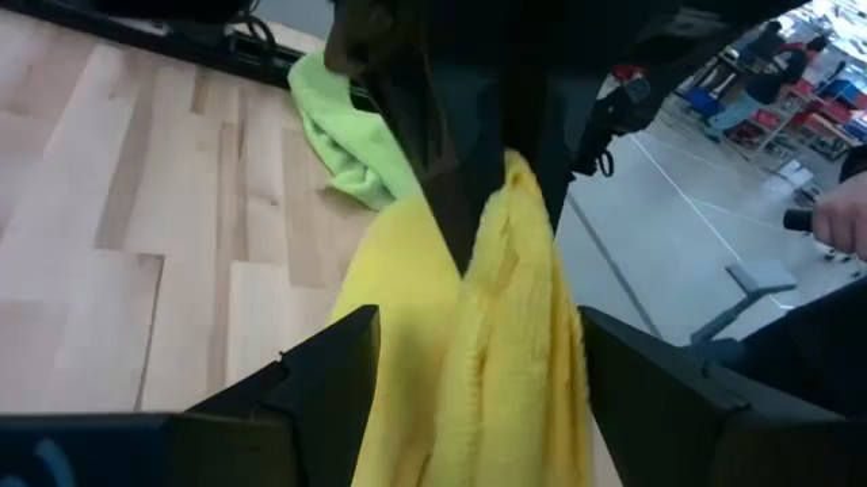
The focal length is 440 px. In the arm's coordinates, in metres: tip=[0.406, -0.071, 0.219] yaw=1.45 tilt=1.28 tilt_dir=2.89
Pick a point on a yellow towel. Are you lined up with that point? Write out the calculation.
Yellow towel: pixel (480, 420)
Where the gripper would land if lowered straight down: (477, 324)
Offset right in the picture ≈ -0.004 m
Offset up in the picture ≈ -0.029 m
Picture right, in the arm's axes = (cos(yaw), sin(yaw)) = (cos(1.45), sin(1.45)) = (0.121, 0.993)
Picture up, in the arm's axes = (-sin(yaw), cos(yaw)) = (-0.993, 0.121)
Move = offset right · picture right + offset up · picture up = -0.004 · (0.121, 0.993) + (-0.029) · (-0.993, 0.121) = (0.028, -0.007) m
New position = tip + move = (0.406, -0.071) + (0.028, -0.007) = (0.434, -0.078) m
Distance to move = √(0.028² + (-0.007)²) = 0.029 m
Lined up (within 0.02 m)? 0.029 ≥ 0.02, so no
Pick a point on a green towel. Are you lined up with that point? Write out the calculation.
Green towel: pixel (354, 142)
Where the gripper would land if lowered straight down: (477, 324)
Offset right in the picture ≈ -0.041 m
Offset up in the picture ≈ 0.373 m
Picture right, in the arm's axes = (cos(yaw), sin(yaw)) = (cos(1.45), sin(1.45)) = (0.121, 0.993)
Picture up, in the arm's axes = (-sin(yaw), cos(yaw)) = (-0.993, 0.121)
Move = offset right · picture right + offset up · picture up = -0.041 · (0.121, 0.993) + 0.373 · (-0.993, 0.121) = (-0.375, 0.004) m
New position = tip + move = (0.406, -0.071) + (-0.375, 0.004) = (0.031, -0.067) m
Distance to move = √((-0.375)² + 0.004²) = 0.375 m
Lined up (within 0.02 m)? 0.375 ≥ 0.02, so no
